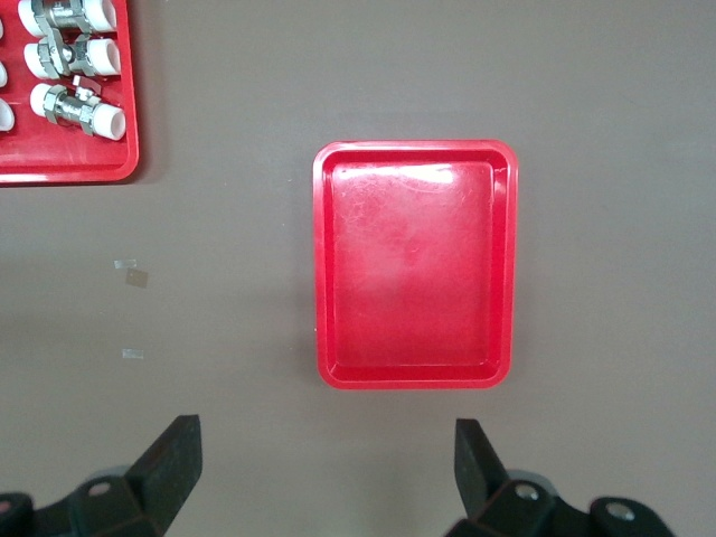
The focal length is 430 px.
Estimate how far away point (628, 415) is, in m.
0.630
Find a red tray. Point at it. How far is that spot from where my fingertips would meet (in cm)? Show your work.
Where the fingertips would meet: at (332, 427), depth ≈ 16.4 cm
Red tray: at (416, 217), depth ≈ 59.2 cm
Forward = object depth - fingertip depth = 59.2 - 16.4 = 42.8 cm
Right of the fingertips ≈ 8.7 cm
Down from the fingertips ≈ -13.2 cm
Total distance = √(forward² + right² + down²) = √(42.8² + 8.7² + (-13.2)²) = 45.6 cm
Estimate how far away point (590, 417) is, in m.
0.630
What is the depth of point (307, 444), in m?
0.641
